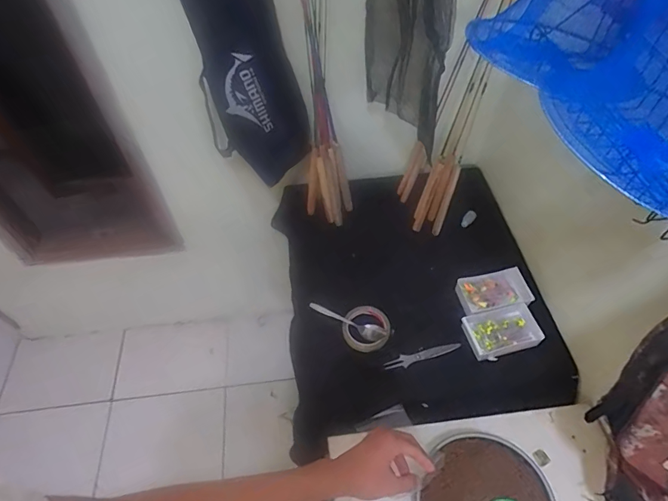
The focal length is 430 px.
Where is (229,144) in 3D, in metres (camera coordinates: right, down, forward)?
(-0.238, -0.241, 0.973)

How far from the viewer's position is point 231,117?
0.88 m

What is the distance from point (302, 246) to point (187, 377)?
0.81 metres

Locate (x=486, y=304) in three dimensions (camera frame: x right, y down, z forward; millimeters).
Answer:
(322, 115, 902)

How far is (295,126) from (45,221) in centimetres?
83.2

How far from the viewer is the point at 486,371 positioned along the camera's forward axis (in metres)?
0.84

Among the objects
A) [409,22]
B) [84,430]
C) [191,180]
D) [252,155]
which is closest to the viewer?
[409,22]

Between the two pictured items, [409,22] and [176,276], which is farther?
[176,276]

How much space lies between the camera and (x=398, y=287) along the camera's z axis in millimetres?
1008

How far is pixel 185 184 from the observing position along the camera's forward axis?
113.8cm

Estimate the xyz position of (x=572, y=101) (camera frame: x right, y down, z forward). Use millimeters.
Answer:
(296, -186, 530)

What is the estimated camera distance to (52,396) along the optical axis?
139.5 centimetres

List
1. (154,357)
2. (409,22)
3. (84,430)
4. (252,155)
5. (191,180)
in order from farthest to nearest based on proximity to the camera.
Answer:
(154,357) > (84,430) > (191,180) > (252,155) > (409,22)

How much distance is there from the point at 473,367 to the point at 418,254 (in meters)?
0.29

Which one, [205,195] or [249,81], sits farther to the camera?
[205,195]

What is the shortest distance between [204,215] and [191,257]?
222 mm

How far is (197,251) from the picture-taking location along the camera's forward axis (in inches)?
54.04

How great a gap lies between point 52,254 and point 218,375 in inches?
26.09

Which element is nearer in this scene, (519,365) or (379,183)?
(519,365)

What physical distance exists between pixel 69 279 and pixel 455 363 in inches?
47.75

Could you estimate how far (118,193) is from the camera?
4.024ft

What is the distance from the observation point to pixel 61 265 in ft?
4.28

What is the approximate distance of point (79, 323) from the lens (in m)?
1.54
